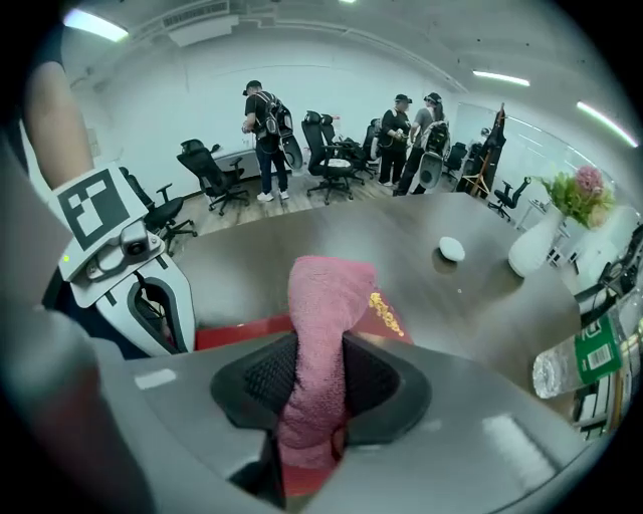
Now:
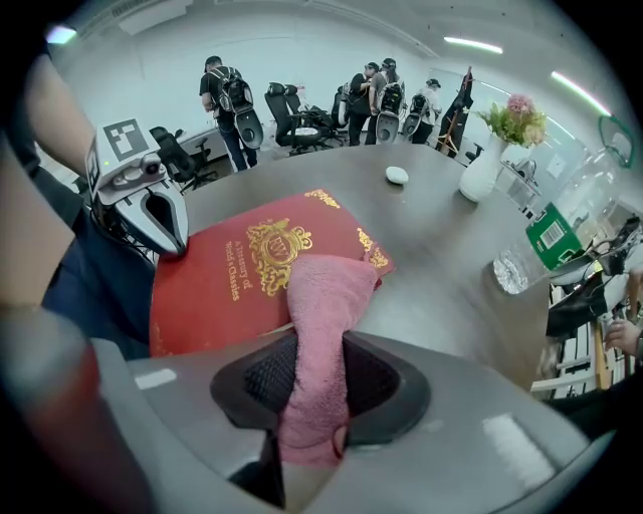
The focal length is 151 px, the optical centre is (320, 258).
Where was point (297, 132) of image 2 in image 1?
[330, 162]
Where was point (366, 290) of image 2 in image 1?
moved
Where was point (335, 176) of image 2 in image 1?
[380, 242]
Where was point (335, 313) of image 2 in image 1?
moved
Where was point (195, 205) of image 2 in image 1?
[212, 253]
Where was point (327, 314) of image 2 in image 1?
moved
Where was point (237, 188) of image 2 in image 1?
[262, 241]
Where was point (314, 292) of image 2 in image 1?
moved
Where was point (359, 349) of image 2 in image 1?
on the gripper
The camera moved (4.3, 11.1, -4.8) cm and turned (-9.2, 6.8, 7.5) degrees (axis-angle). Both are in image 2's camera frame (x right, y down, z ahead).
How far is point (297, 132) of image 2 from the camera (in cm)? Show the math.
Same point in image 1: (330, 162)
Lens distortion: too large to triangulate
Estimated depth: about 155.6 cm
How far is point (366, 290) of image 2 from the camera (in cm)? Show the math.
Same point in image 1: it moved, so can't triangulate
Estimated depth: about 11.6 cm
